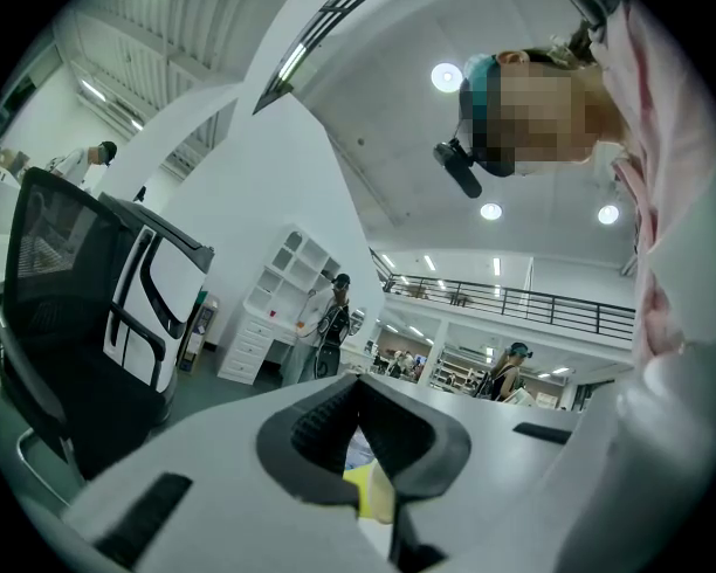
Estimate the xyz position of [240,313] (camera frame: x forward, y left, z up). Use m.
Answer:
(1.629, 1.230, -0.288)

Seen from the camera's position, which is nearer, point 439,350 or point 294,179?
point 294,179

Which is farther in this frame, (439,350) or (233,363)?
(439,350)

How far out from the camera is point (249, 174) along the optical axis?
173.6 centimetres

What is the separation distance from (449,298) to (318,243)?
4.493 metres

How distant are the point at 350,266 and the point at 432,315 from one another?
3013 mm

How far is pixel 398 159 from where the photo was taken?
448.2cm

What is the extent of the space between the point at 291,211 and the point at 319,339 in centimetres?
170.9

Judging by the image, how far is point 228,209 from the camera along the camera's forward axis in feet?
5.458

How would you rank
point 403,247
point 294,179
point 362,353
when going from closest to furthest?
point 294,179 → point 362,353 → point 403,247

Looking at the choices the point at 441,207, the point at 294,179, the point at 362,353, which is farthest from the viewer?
the point at 441,207

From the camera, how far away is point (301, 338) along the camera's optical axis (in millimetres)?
1883

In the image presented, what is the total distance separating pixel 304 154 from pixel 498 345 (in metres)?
6.677

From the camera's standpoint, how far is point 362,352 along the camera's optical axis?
3.140 meters

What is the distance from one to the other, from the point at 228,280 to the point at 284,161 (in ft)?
5.617

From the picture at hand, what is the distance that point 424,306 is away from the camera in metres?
4.904

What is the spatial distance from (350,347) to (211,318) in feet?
7.478

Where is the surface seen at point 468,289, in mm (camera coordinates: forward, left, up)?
(5078, -3505, -89)

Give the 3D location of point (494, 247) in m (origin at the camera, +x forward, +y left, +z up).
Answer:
(4.976, -4.539, 1.310)

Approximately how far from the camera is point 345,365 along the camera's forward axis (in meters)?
2.747

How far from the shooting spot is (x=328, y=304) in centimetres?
188.5

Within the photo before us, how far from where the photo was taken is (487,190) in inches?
151.26

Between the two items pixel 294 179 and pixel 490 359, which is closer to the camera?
pixel 294 179
